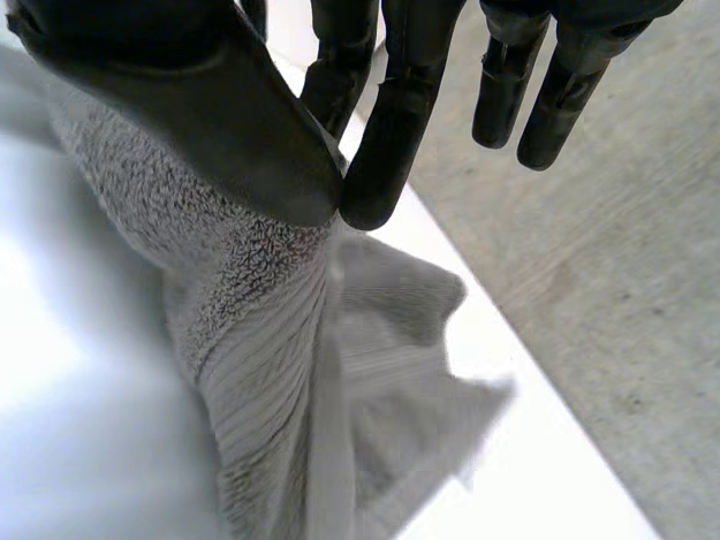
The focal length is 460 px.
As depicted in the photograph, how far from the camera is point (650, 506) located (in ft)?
1.815

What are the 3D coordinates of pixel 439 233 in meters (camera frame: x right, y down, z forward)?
(0.134, -0.063, 0.769)

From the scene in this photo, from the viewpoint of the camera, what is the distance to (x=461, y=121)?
794mm

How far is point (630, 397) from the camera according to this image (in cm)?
58.1

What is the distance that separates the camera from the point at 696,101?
578mm

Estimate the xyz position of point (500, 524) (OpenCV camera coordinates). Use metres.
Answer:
(0.103, 0.187, 0.333)

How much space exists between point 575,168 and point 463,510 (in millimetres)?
528

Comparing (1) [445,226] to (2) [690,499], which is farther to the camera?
(1) [445,226]

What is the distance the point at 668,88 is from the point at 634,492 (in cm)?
52.7

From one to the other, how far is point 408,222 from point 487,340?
21.4cm

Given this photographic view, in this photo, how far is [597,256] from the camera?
24.74 inches

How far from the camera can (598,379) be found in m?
0.608

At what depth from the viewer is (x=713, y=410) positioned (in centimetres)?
52.8

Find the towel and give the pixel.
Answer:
[270,372]

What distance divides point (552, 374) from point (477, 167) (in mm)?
351

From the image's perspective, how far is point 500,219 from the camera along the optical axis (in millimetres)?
725

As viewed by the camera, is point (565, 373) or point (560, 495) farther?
point (565, 373)

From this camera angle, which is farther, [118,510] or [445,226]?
[445,226]
